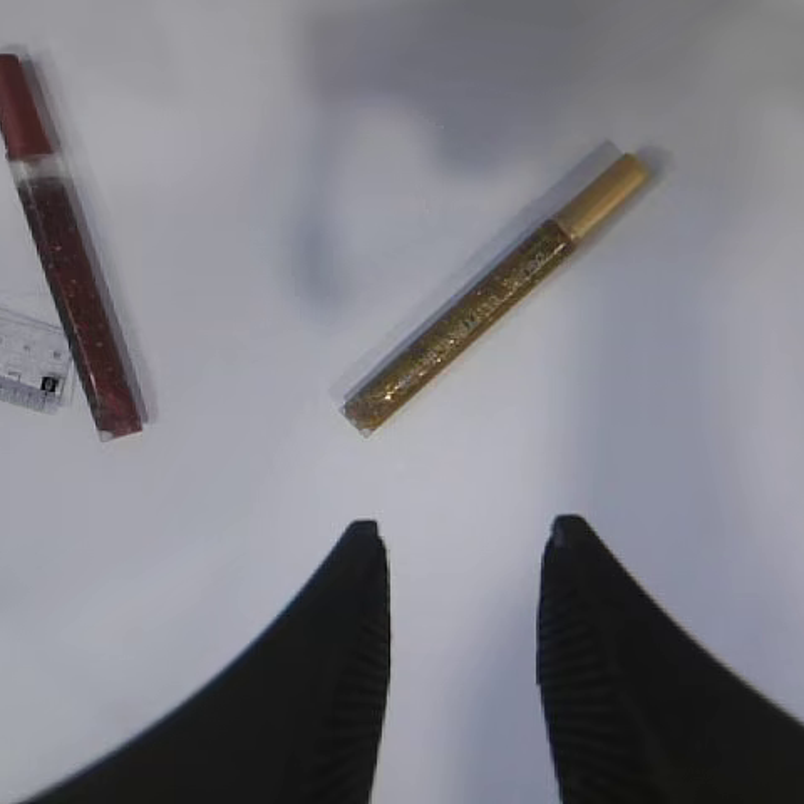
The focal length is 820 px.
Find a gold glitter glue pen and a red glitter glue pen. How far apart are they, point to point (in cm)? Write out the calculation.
Gold glitter glue pen: pixel (551, 243), depth ~ 27.2 cm
Red glitter glue pen: pixel (41, 176), depth ~ 27.7 cm
Gap in the image plane ~ 17.2 cm
Depth gap = 27.7 - 27.2 = 0.5 cm
Total distance = sqrt(gap in the image plane**2 + depth gap**2) = sqrt(17.2**2 + 0.5**2) = 17.2 cm
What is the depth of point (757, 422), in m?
0.29
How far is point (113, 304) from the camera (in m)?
0.29
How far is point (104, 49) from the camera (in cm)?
27.4
